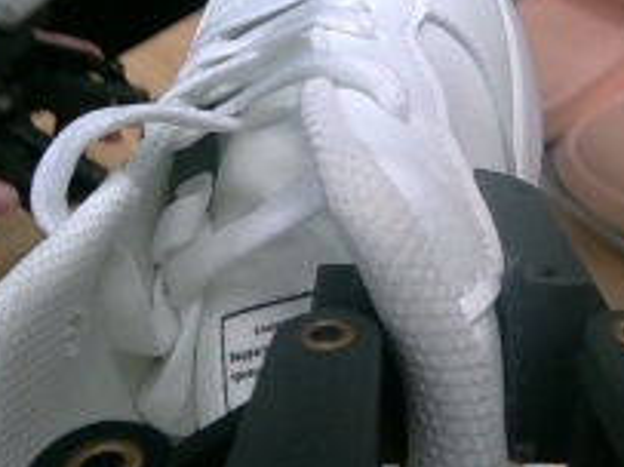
Euclidean the surface at (542, 404)–the surface at (505, 256) (centimetres)	2
the surface at (542, 404) z-depth (centimetres)	7
the surface at (610, 256) camera distance (centimetres)	32
